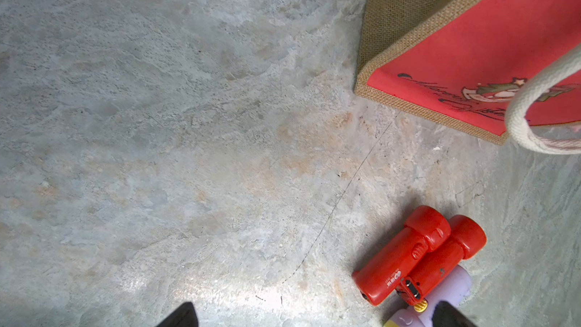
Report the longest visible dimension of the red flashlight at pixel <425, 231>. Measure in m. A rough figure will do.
0.12 m
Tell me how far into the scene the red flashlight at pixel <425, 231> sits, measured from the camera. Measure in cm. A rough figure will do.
27 cm
